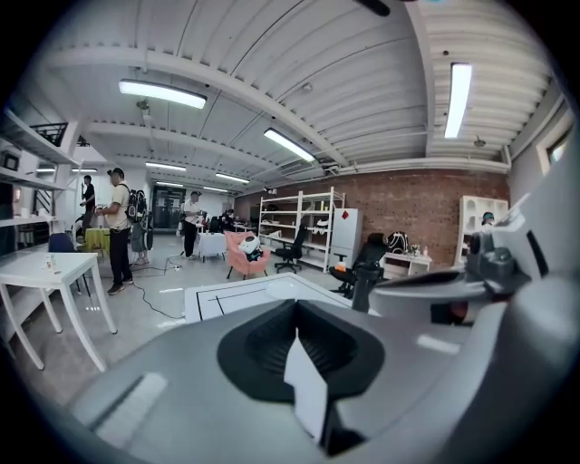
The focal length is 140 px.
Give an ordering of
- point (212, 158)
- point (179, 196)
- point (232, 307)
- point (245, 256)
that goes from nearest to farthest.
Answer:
point (232, 307) → point (245, 256) → point (212, 158) → point (179, 196)

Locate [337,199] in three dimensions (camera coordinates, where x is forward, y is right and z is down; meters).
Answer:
(3.408, 1.099, -0.857)

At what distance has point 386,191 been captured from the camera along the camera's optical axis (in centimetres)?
267.7

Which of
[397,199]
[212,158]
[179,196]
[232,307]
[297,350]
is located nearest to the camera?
[297,350]

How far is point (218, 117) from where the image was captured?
1769 mm

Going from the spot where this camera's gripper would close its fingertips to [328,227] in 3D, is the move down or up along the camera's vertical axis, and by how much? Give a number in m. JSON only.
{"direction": "up", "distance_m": 0.162}

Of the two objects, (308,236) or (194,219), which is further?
(308,236)

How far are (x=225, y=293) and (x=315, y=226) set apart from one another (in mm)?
3532

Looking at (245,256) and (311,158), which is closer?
(245,256)

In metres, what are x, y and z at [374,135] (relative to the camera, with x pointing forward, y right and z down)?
(1.992, 1.464, -1.798)

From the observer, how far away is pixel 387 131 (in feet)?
5.895

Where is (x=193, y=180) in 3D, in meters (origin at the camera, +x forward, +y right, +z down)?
(4.932, -4.423, -2.268)

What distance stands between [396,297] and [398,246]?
8.757 feet

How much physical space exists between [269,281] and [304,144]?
9.842ft

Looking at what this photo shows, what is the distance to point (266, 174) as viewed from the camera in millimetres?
4624

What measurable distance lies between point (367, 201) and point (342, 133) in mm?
1629

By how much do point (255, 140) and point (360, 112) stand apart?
7.008 feet

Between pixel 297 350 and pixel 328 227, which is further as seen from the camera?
pixel 328 227

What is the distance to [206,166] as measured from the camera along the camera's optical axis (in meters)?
3.906

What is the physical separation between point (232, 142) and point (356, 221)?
3.251 meters

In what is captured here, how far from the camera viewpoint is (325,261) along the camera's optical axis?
303.5 centimetres

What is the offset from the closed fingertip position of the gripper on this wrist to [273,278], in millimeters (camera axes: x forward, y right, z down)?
(618, -129, 201)

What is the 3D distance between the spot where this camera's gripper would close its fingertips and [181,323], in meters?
1.791

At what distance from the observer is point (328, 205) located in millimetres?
3652

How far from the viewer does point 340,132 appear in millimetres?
2139

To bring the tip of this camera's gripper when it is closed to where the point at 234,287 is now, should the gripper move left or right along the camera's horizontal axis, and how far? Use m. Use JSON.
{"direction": "left", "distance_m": 0.288}

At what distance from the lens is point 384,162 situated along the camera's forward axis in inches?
92.25
